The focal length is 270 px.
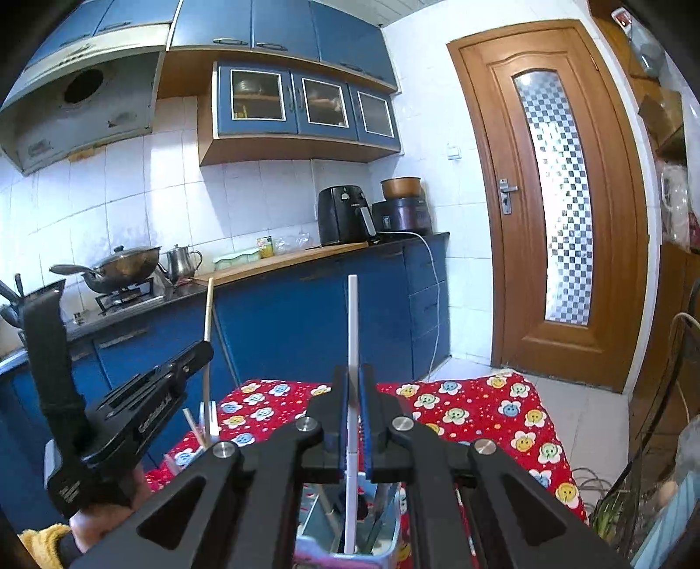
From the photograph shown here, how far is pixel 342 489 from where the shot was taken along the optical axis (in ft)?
0.586

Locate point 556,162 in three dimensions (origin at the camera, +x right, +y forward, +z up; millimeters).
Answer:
(954, 840, 660)

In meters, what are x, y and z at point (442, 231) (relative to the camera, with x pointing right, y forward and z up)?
(0.523, 1.435, 0.414)

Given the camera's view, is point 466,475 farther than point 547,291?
No

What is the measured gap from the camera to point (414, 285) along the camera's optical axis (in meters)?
1.278

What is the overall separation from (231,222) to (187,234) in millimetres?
225

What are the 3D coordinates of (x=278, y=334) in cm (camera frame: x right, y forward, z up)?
(-23.1, 82.4, -9.5)

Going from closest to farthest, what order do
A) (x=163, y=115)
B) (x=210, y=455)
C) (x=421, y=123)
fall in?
1. (x=210, y=455)
2. (x=163, y=115)
3. (x=421, y=123)

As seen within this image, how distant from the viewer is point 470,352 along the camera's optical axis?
1.519 metres

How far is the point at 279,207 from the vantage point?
50.92 inches

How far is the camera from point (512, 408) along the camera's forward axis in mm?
333

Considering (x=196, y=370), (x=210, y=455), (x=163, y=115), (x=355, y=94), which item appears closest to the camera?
(x=210, y=455)

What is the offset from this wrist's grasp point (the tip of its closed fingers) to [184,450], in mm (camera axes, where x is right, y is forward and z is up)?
(-269, 195, -199)

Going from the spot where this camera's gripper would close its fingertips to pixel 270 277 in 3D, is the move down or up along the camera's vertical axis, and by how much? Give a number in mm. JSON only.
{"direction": "up", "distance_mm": 117}

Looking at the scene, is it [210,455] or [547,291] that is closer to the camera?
[210,455]

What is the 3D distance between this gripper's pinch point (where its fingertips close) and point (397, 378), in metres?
1.226

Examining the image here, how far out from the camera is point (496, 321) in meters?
1.331

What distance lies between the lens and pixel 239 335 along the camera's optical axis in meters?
0.739

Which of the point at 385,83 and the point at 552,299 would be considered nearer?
the point at 552,299

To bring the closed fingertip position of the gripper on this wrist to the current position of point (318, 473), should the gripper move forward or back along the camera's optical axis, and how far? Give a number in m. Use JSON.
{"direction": "back", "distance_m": 0.065}

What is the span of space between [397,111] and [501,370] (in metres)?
1.691

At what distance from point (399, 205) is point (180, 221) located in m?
1.077

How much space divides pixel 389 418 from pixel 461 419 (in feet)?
1.067

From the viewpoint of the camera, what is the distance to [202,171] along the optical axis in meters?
1.004

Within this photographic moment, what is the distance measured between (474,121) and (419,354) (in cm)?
129.8

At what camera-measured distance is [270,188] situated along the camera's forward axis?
124.8cm

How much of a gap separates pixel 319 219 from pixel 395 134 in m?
0.747
